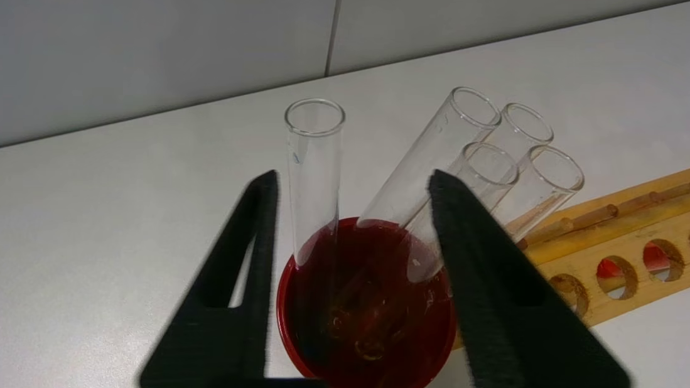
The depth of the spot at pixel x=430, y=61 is 0.346 m.
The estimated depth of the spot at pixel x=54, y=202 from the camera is 0.264 m.
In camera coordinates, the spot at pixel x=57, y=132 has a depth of 0.277 m.
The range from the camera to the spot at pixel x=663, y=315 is 0.298 m.
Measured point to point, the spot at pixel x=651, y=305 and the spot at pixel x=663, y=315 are 0.010 m apart.
